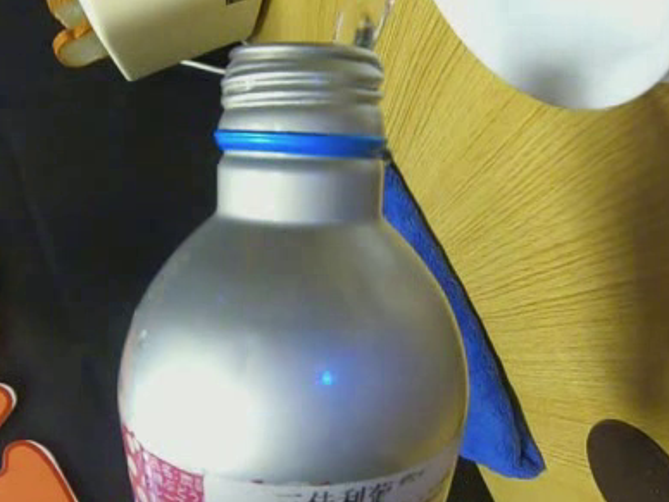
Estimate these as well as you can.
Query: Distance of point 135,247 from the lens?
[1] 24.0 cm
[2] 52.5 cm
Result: [2]
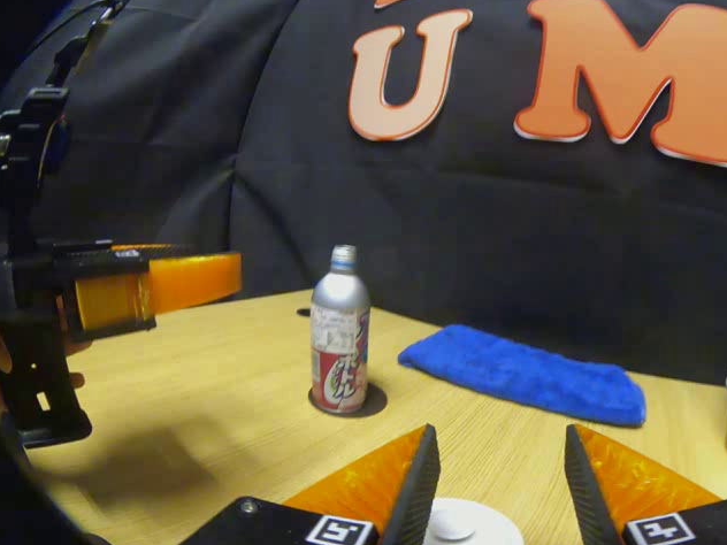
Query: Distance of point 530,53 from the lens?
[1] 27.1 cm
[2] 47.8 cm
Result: [2]
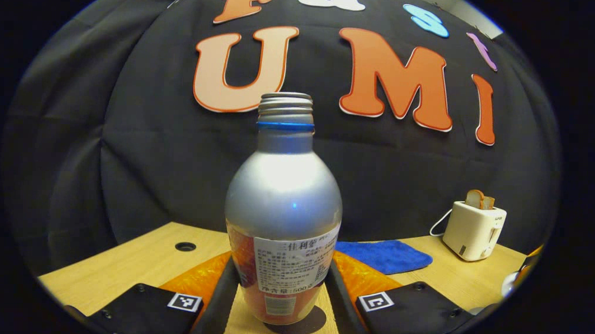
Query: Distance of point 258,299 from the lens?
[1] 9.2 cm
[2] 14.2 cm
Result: [1]
